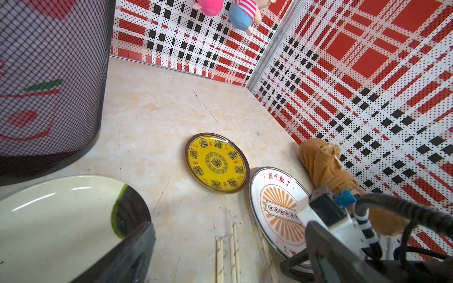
left or right to line up w/ the plate at (217, 164)?

left

Before grasping the shaggy tan plush toy at (318, 153), should you move the gripper right?

yes

How far does the hand need to go straight ahead to be even with the shaggy tan plush toy at (318, 153)?

12.7 inches

